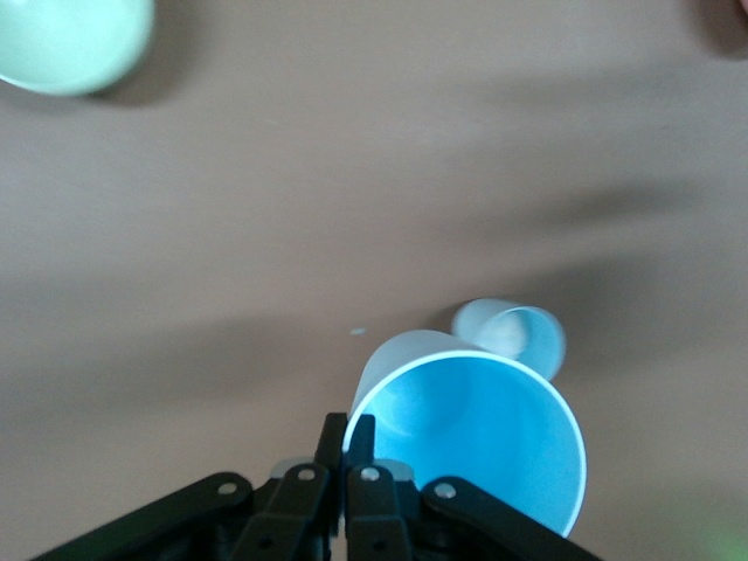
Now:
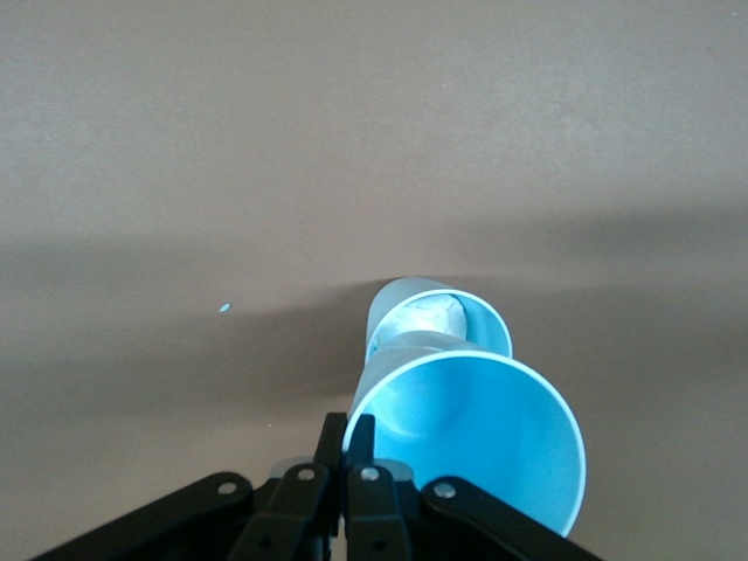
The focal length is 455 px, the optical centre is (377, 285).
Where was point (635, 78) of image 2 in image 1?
[619, 152]
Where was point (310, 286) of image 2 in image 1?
[415, 311]
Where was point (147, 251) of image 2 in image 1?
[308, 298]
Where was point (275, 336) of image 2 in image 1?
hidden
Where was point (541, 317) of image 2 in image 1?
[571, 316]
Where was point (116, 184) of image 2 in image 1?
[287, 255]
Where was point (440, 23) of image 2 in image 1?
[490, 131]
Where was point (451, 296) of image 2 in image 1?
[512, 308]
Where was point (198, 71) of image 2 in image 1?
[338, 178]
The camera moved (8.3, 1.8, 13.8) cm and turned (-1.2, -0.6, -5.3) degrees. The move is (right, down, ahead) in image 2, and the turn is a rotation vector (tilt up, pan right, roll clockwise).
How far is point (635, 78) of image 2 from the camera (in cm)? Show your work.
Same point in image 1: (619, 152)
Lens distortion: small
Corrected for the turn = (619, 152) rotated by (1.2, 0.6, 5.3) degrees = (638, 164)
Parallax in y = 164 - 78 = 86 px
Pixels from centre = 164 - 285 = -121 px
Depth = (focal length * move down - pixels from centre * move ahead) / parallax = (455 * 1.8 - (-121) * 13.8) / 86 = (819 - (-1669.8)) / 86 = 2488.8 / 86 = 28.9 cm
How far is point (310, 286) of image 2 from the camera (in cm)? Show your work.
Same point in image 1: (415, 311)
Lens distortion: small
Corrected for the turn = (415, 311) rotated by (1.2, 0.6, 5.3) degrees = (418, 305)
Parallax in x = 418 - 310 = 108 px
Pixels from centre = 418 - 377 = 41 px
Depth = (focal length * move right - pixels from centre * move ahead) / parallax = (455 * 8.3 - 41 * 13.8) / 108 = (3776.5 - 565.8) / 108 = 3210.7 / 108 = 29.7 cm
